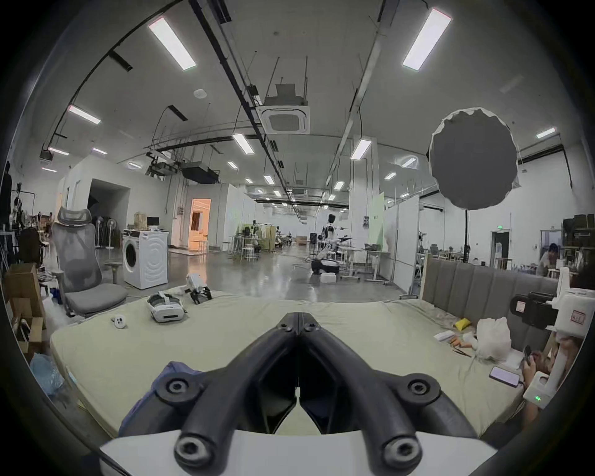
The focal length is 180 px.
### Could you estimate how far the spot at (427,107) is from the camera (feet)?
10.9

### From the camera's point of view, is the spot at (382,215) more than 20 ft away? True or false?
False

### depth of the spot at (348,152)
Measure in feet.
21.5

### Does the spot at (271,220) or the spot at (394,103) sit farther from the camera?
spot at (271,220)

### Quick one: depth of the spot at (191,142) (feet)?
14.6

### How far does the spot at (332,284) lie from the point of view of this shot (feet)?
11.5

